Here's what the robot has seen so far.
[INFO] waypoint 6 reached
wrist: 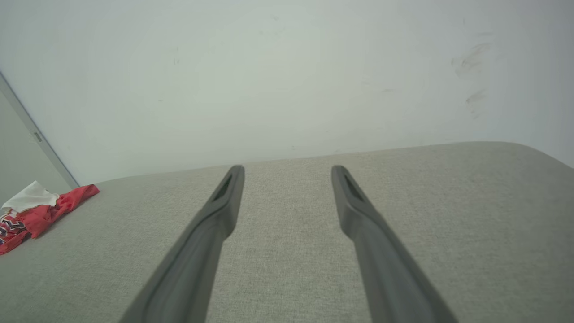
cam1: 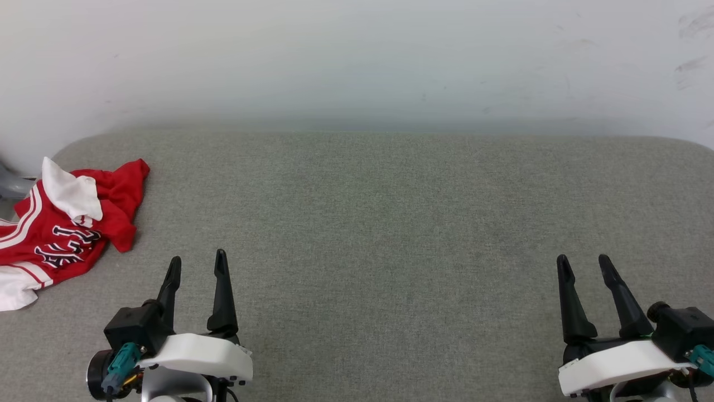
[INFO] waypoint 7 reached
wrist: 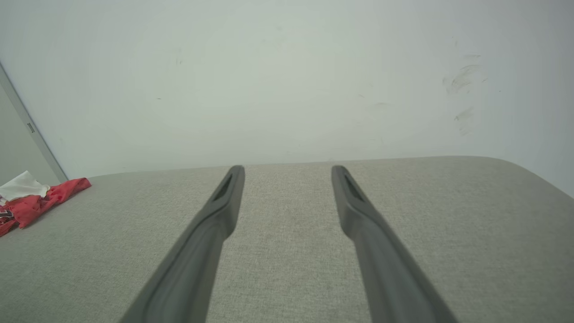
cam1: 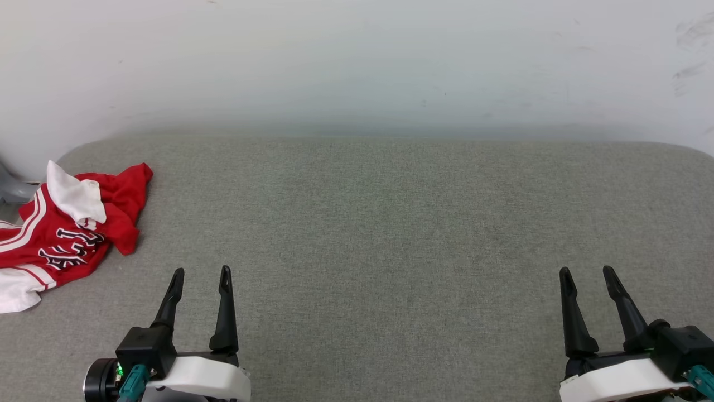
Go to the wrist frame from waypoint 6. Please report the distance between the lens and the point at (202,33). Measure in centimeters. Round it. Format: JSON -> {"result_cm": 57}
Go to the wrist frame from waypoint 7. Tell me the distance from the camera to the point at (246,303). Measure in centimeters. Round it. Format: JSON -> {"result_cm": 21}
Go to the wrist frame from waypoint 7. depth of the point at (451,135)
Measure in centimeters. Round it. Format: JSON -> {"result_cm": 59}
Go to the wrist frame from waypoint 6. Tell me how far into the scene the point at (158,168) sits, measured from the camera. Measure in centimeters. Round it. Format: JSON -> {"result_cm": 81}
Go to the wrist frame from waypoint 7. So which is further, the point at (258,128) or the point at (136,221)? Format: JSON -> {"result": "point at (258,128)"}
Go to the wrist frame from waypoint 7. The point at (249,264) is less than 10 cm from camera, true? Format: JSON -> {"result": false}
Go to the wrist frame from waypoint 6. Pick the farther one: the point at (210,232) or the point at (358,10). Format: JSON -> {"result": "point at (358,10)"}
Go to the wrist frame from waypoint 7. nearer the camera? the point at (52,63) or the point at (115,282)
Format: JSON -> {"result": "point at (115,282)"}
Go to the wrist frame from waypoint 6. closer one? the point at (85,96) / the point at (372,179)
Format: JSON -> {"result": "point at (372,179)"}
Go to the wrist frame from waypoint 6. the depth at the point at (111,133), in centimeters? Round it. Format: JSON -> {"result_cm": 77}
